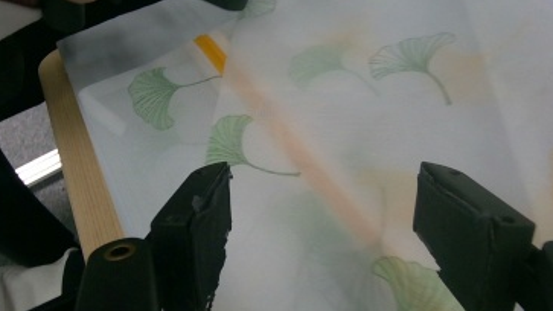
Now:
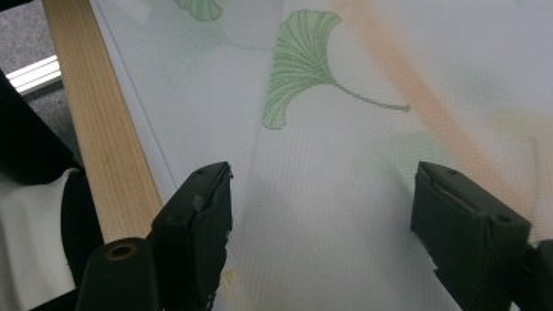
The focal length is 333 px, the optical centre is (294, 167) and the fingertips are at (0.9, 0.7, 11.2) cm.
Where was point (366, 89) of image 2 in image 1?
[270, 163]
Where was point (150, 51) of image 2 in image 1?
[125, 154]
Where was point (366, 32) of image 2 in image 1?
[270, 126]
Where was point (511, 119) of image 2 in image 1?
[369, 176]
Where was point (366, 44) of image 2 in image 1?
[269, 134]
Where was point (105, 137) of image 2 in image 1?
[96, 219]
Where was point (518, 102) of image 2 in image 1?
[375, 164]
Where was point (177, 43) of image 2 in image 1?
[144, 147]
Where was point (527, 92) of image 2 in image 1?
[382, 156]
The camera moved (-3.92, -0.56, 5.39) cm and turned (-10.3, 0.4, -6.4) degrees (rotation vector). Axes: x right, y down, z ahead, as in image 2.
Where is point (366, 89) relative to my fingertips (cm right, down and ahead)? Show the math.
In image 1: (270, 163)
Lens distortion: small
Corrected for the turn = (270, 163) rotated by (10.3, -0.4, 6.4) degrees = (271, 100)
Disparity in x = 271 − 366 = -95 px
Pixels from centre = 271 − 294 = -23 px
Depth = (focal length × move right − pixels from centre × move ahead) ÷ disparity = (333 × (-3.92) − (-23) × 5.39) ÷ (-95) = (-1305.36 − (-123.97)) ÷ (-95) = -1181.39 ÷ (-95) = 12.4 cm
Right of the camera = (x − centre x) × depth ÷ focal length = (366 − 294) × 12.4 ÷ 333 = 2.7 cm
Down from the camera = (y − centre y) × depth ÷ focal length = (89 − 167) × 12.4 ÷ 333 = -2.9 cm
From the fingertips = (right, down, depth) − fingertips = (2.7, -2.9, 12.4) − (0.9, 0.7, 11.2) = (1.8, -3.6, 1.2) cm
Between the fingers? no
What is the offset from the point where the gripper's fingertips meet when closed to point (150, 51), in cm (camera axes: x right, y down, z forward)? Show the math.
In image 1: (125, 154)
Lens distortion: small
Corrected for the turn = (125, 154) rotated by (10.3, -0.4, 6.4) degrees = (123, 73)
Disparity in x = 123 − 150 = -27 px
Pixels from centre = 123 − 294 = -171 px
Depth = (focal length × move right − pixels from centre × move ahead) ÷ disparity = (333 × (-3.92) − (-171) × 5.39) ÷ (-27) = (-1305.36 − (-921.69)) ÷ (-27) = -383.67 ÷ (-27) = 14.2 cm
Right of the camera = (x − centre x) × depth ÷ focal length = (150 − 294) × 14.2 ÷ 333 = -6.1 cm
Down from the camera = (y − centre y) × depth ÷ focal length = (51 − 167) × 14.2 ÷ 333 = -4.9 cm
From the fingertips = (right, down, depth) − fingertips = (-6.1, -4.9, 14.2) − (0.9, 0.7, 11.2) = (-7.0, -5.6, 3.0) cm
Between the fingers? no
